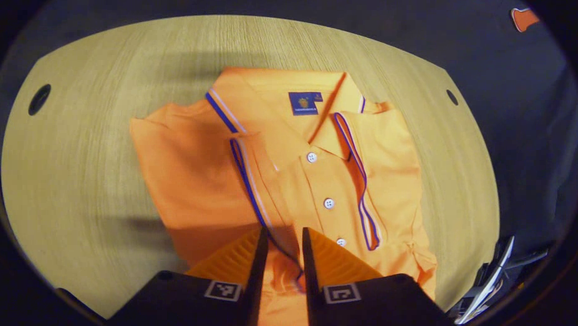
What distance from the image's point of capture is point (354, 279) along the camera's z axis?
0.08 m

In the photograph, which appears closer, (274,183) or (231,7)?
(274,183)

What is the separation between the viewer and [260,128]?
0.548 feet

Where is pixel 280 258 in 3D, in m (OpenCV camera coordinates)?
(-0.007, 0.086, 0.141)

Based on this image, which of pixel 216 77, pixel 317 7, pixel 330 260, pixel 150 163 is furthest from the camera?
pixel 317 7

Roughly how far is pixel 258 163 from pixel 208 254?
0.09 m

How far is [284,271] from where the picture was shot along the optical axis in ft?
0.46

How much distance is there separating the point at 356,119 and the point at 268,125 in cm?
9.7

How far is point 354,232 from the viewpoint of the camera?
0.17 m

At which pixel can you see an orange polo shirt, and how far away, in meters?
(287, 170), 0.166 meters

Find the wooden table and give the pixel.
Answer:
[75, 170]

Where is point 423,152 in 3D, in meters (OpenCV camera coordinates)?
(0.201, -0.014, 0.249)

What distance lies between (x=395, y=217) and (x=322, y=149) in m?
0.12

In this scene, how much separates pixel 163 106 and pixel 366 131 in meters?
0.21

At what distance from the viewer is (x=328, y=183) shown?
0.575 ft

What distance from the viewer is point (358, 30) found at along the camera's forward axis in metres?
0.28

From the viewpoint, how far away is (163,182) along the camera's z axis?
0.431ft

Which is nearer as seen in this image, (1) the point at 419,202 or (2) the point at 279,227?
(2) the point at 279,227

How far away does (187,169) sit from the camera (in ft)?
0.47
